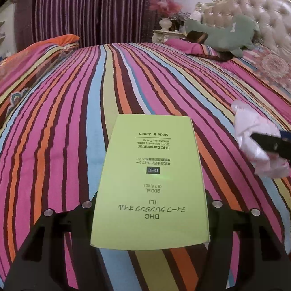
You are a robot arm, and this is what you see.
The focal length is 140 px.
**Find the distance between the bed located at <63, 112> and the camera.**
26.6 centimeters

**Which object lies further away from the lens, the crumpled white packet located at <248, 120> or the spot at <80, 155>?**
the spot at <80, 155>

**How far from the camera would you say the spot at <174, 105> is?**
29.5 centimeters

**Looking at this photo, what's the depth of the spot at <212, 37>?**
72.7 centimeters

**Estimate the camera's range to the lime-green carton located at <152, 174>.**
8.6 centimeters

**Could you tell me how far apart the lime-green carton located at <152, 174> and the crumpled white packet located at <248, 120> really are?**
13.5 centimeters

